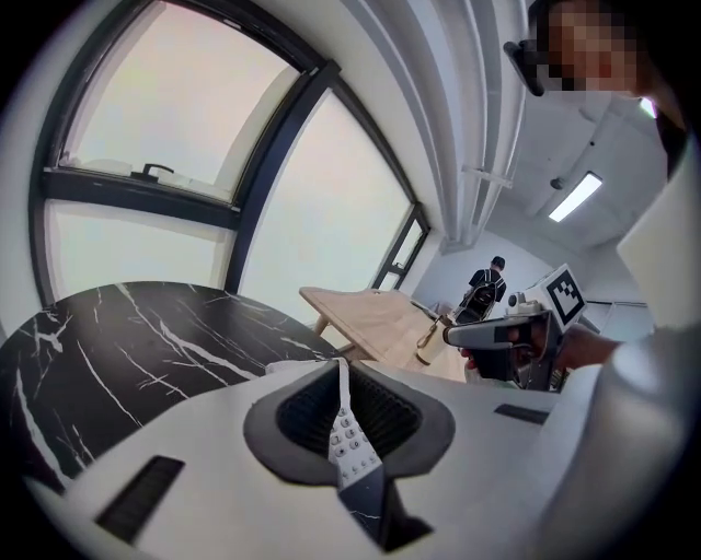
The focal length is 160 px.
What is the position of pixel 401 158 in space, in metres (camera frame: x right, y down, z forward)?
(0.432, -0.984, 1.117)

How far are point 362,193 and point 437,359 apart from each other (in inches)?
46.81

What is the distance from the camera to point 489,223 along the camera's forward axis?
265.1 cm

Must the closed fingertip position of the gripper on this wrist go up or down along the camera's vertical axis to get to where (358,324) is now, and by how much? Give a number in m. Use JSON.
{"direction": "down", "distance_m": 0.112}

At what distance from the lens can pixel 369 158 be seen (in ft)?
3.439

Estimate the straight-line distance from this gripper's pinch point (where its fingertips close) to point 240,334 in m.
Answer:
0.348

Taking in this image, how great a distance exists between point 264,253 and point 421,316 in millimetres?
1125

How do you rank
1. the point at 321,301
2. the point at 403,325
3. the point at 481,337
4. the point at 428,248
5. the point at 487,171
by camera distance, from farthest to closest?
the point at 428,248 → the point at 487,171 → the point at 403,325 → the point at 321,301 → the point at 481,337

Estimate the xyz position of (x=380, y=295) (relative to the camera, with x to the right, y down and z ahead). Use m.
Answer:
(0.234, 0.111, 1.152)

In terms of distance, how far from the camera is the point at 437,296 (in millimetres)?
3052

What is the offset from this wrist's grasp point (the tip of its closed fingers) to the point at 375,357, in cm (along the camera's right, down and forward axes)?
(7.3, 17.2, 34.5)

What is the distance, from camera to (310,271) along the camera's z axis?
47.58 inches

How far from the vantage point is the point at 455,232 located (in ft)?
8.441

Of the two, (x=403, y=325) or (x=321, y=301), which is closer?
(x=321, y=301)

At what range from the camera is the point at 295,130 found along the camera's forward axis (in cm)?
54.9

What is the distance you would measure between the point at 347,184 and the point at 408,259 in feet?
6.012

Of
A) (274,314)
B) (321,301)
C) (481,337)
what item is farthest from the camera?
(321,301)

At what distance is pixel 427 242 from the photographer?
2493 mm

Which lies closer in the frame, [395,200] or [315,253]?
[315,253]

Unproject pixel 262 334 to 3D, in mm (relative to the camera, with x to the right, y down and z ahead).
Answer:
(-209, 133, 371)

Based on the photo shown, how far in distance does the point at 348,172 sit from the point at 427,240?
1977mm

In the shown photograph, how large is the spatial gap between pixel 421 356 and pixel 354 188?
111.8 centimetres

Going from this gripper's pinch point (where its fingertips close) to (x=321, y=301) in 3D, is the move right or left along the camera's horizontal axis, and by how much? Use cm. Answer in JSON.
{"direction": "left", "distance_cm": 11.1}

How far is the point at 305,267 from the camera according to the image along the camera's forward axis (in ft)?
3.779

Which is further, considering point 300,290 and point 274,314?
point 300,290

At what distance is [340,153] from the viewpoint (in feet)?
2.873

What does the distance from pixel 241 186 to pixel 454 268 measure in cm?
349.1
